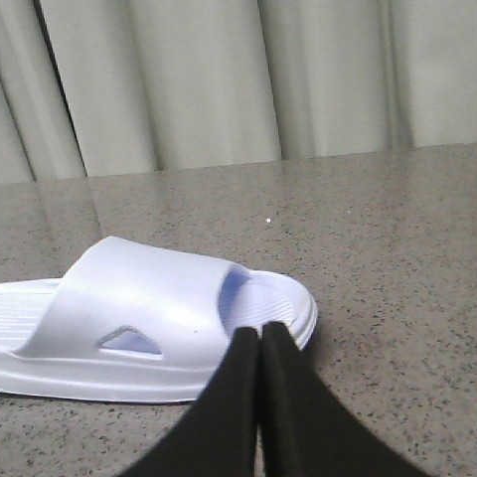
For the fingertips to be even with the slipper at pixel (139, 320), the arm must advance 10.3 cm.
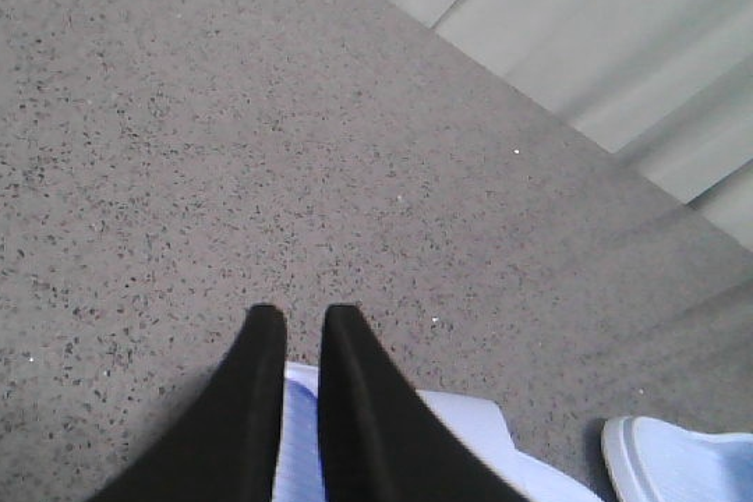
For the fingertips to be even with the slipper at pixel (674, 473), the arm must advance 19.7 cm.
